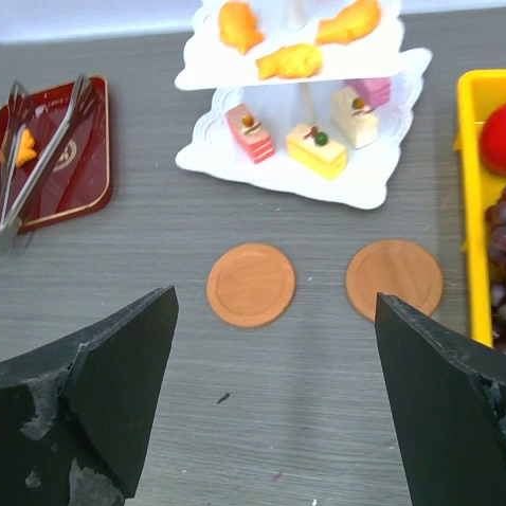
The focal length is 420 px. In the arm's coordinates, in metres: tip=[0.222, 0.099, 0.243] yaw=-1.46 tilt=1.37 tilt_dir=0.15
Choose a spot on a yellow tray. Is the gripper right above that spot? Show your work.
Yellow tray: pixel (485, 90)
Where the gripper would land: (326, 404)
Offset right in the picture ~ 0.181 m
Offset up in the picture ~ 0.299 m
Picture right, in the arm's axes = (cos(yaw), sin(yaw)) = (cos(-1.46), sin(-1.46)) = (0.111, -0.994)
Picture up, in the arm's axes = (-sin(yaw), cos(yaw)) = (0.994, 0.111)
Move = offset right * picture right + offset up * picture up = 0.181 * (0.111, -0.994) + 0.299 * (0.994, 0.111) = (0.317, -0.147) m
New position = tip + move = (0.222, 0.099) + (0.317, -0.147) = (0.539, -0.048) m
Length of the move = sqrt(0.317**2 + (-0.147)**2) = 0.349 m
Lined up (within 0.02 m)? 0.349 >= 0.02, so no
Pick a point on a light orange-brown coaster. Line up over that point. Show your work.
Light orange-brown coaster: pixel (252, 279)
Where the gripper would land: (326, 404)
Offset right in the picture ~ -0.068 m
Offset up in the picture ~ 0.118 m
Picture right, in the arm's axes = (cos(yaw), sin(yaw)) = (cos(-1.46), sin(-1.46)) = (0.111, -0.994)
Picture up, in the arm's axes = (-sin(yaw), cos(yaw)) = (0.994, 0.111)
Move = offset right * picture right + offset up * picture up = -0.068 * (0.111, -0.994) + 0.118 * (0.994, 0.111) = (0.110, 0.081) m
New position = tip + move = (0.222, 0.099) + (0.110, 0.081) = (0.332, 0.180) m
Length of the move = sqrt(0.110**2 + 0.081**2) = 0.137 m
Lined up to begin with (within 0.02 m)? 0.137 >= 0.02, so no
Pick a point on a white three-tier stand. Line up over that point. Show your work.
White three-tier stand: pixel (283, 103)
Where the gripper would land: (326, 404)
Offset right in the picture ~ -0.039 m
Offset up in the picture ~ 0.360 m
Picture right, in the arm's axes = (cos(yaw), sin(yaw)) = (cos(-1.46), sin(-1.46)) = (0.111, -0.994)
Picture up, in the arm's axes = (-sin(yaw), cos(yaw)) = (0.994, 0.111)
Move = offset right * picture right + offset up * picture up = -0.039 * (0.111, -0.994) + 0.360 * (0.994, 0.111) = (0.354, 0.079) m
New position = tip + move = (0.222, 0.099) + (0.354, 0.079) = (0.576, 0.178) m
Length of the move = sqrt(0.354**2 + 0.079**2) = 0.363 m
Lined up to begin with (within 0.02 m)? 0.363 >= 0.02, so no
